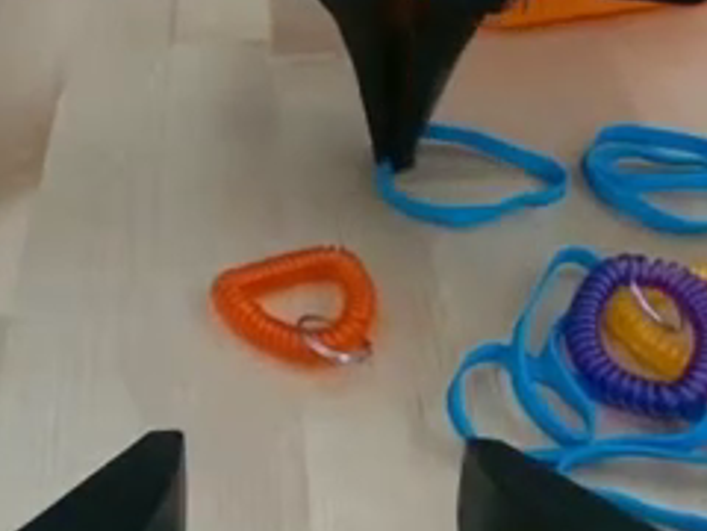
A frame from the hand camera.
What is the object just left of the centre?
An orange coiled wristband with a metal ring
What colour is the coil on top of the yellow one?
Purple
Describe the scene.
Several blue bands and coiled wristbands in orange, purple and yellow lie on a pale wood-look surface. A black pointed tool reaches down from the top and touches one of the blue bands. Two dark gripper tips show at the bottom edge.
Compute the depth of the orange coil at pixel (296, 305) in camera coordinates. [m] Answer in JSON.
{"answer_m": 0.313}
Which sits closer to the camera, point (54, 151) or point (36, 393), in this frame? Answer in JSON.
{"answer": "point (36, 393)"}
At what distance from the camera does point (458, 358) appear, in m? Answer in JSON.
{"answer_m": 0.294}
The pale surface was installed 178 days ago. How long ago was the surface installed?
178 days ago
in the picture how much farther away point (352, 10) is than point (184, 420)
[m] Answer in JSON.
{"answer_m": 0.044}
